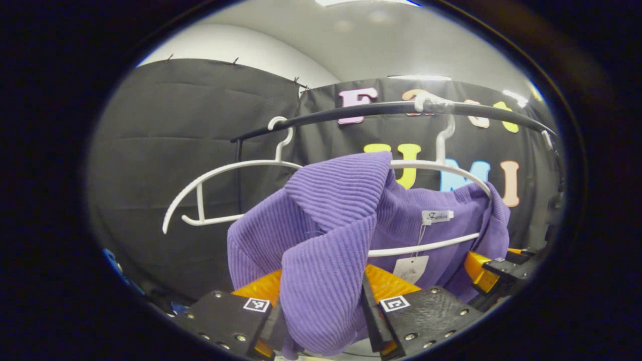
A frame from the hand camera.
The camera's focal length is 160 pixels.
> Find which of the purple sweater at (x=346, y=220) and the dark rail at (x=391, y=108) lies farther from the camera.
the dark rail
